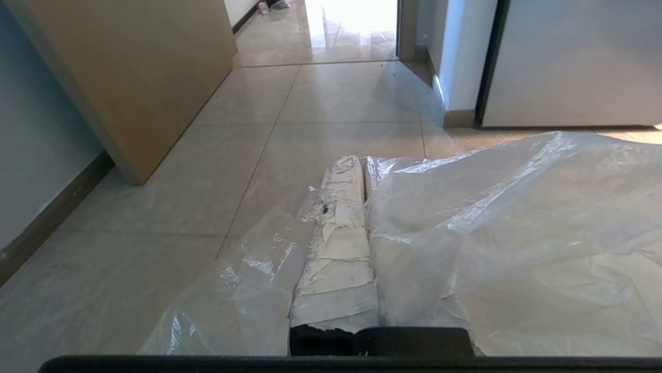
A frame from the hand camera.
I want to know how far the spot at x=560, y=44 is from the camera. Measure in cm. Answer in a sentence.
In this image, the depth of the spot at x=560, y=44 is roughly 103.3 cm.
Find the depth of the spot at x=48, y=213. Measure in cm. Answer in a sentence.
From where the picture was taken, the spot at x=48, y=213 is about 106.9 cm away.
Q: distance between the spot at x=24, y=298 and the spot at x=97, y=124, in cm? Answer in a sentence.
Measured in 3D, the distance from the spot at x=24, y=298 to the spot at x=97, y=124 is 52.3 cm.
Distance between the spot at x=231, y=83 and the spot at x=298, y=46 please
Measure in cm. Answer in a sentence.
As the crow flies, the spot at x=231, y=83 to the spot at x=298, y=46 is 55.4 cm.
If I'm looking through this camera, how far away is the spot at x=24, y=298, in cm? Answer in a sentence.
The distance from the camera to the spot at x=24, y=298 comes out to 90.1 cm.
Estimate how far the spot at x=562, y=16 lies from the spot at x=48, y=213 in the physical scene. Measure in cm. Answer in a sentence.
A string stretched from the spot at x=48, y=213 to the spot at x=562, y=16 would measure 170.2 cm.
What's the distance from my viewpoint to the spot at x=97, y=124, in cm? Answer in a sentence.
Seen from the camera, the spot at x=97, y=124 lies at a depth of 103.2 cm.
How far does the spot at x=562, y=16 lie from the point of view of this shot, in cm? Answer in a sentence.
The spot at x=562, y=16 appears at a camera distance of 98.2 cm.
